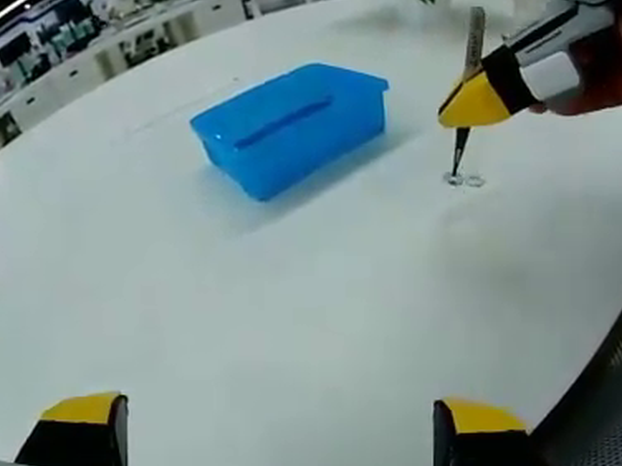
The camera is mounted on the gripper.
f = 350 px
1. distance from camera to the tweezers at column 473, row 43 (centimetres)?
about 16.9 cm
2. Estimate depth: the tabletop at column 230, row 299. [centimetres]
about 22.7 cm
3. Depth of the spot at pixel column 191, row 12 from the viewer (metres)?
about 2.084 m
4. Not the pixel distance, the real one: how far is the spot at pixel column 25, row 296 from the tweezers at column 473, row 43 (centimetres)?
about 43.8 cm
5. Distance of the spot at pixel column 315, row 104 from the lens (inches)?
about 15.6 in
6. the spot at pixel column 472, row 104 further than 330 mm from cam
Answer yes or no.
no
